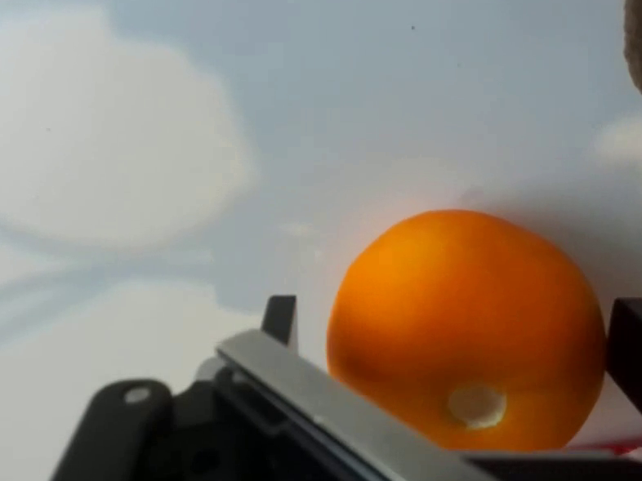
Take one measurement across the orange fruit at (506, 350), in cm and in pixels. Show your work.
Physical size ≈ 7.4 cm
Edges: (355, 260), (594, 403)
Size in the image = √((594 - 355)² + (403 - 260)²) = 279 px
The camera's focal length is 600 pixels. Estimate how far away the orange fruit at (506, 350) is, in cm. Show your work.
Depth = focal length · physical size / size in the image = 600 · 7.4 / 279 = 15.9 cm
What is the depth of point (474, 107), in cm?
17.0
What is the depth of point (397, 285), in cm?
15.4
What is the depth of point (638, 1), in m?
0.134
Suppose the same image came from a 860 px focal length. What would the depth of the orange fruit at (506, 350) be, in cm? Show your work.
Depth = focal length · physical size / size in the image = 860 · 7.4 / 279 = 22.8 cm
